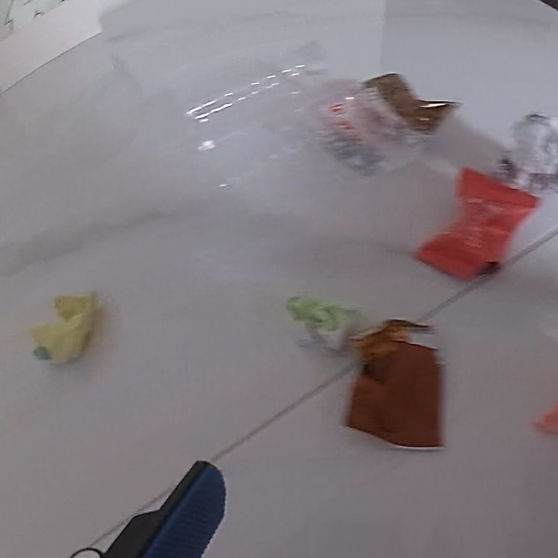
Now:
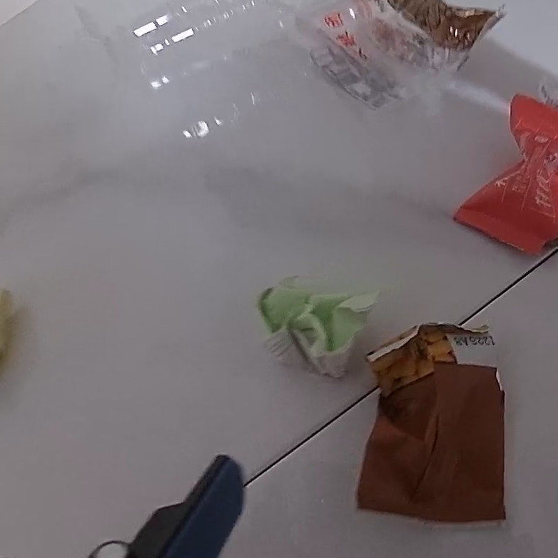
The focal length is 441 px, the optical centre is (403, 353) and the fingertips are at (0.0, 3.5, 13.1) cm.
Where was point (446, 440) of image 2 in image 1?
[402, 392]
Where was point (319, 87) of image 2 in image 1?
[324, 158]
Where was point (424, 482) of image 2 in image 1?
[388, 417]
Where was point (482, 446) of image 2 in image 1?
[425, 398]
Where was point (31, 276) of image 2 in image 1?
[108, 283]
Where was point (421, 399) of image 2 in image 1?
[385, 362]
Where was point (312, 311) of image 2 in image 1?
[324, 310]
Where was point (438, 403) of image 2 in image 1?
[396, 367]
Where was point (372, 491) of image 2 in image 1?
[356, 419]
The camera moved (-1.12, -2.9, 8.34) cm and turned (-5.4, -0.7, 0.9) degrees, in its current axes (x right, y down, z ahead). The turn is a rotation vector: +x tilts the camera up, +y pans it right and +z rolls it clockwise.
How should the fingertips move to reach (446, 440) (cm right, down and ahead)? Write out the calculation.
In image 1: (402, 392)
Lens distortion: small
Without the rotation = (402, 392) rotated by (5.4, 0.7, -0.9) degrees = (408, 350)
Shift in y = 350 - 440 = -90 px
Pixels from centre = 350 - 353 = -3 px
Depth = (focal length · move down - pixels from centre · move ahead) / shift = (441 · (-2.9) - (-3) · 8.34) / (-90) = (-1278.9 - (-25.02)) / (-90) = -1253.88 / (-90) = 13.9 cm
Right of the camera = (x - centre x) · depth / focal length = (446 - 403) · 13.9 / 441 = 1.4 cm
Down from the camera = (y - centre y) · depth / focal length = (440 - 353) · 13.9 / 441 = 2.7 cm
Offset = (right, down, depth) - fingertips = (1.4, 2.7, 13.9) - (0.0, 3.5, 13.1) = (1.4, -0.8, 0.8) cm
Between the fingers? maybe
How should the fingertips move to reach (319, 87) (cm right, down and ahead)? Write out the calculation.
In image 1: (324, 158)
Lens distortion: too large to triangulate
Depth ≈ 19.8 cm
Right of the camera ≈ -4.4 cm
Down from the camera ≈ -14.0 cm
Offset = (right, down, depth) - fingertips = (-4.4, -14.0, 19.8) - (0.0, 3.5, 13.1) = (-4.4, -17.5, 6.7) cm
Between the fingers? no
